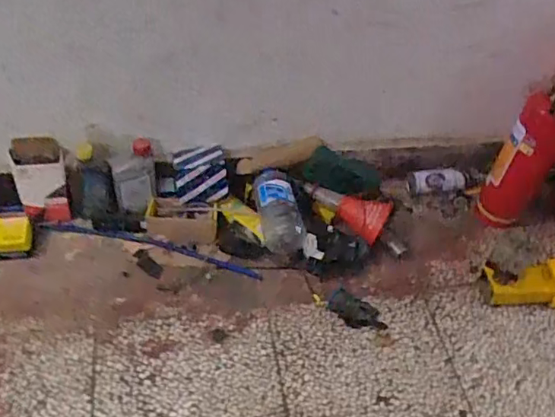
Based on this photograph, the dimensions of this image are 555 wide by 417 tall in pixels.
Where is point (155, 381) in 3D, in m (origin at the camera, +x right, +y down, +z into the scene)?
(-0.249, 0.353, 1.156)

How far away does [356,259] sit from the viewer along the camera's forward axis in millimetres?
1334

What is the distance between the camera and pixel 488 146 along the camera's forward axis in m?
1.536

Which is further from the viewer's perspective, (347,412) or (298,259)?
(298,259)

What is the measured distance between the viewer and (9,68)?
1.204 meters

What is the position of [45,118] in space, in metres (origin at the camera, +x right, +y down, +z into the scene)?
(-0.527, -0.205, 1.285)

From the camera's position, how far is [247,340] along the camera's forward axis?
1.224 m

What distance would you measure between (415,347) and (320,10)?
731 mm

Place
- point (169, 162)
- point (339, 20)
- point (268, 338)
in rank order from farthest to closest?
point (169, 162) > point (268, 338) > point (339, 20)

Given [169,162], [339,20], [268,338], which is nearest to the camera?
[339,20]

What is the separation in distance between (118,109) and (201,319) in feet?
1.669

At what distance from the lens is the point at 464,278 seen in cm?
134.2

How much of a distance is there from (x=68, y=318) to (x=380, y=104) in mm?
868

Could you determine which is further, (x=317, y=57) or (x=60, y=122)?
(x=60, y=122)

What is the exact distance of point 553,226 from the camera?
1575mm

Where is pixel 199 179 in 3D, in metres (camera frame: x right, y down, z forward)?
(-0.186, -0.068, 1.353)

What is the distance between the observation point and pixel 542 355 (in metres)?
1.244

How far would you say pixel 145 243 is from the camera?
4.467 feet

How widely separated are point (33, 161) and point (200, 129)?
39.7 centimetres

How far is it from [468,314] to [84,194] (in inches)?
37.22

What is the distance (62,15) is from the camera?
1118mm

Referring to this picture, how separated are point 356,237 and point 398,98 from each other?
0.348 meters
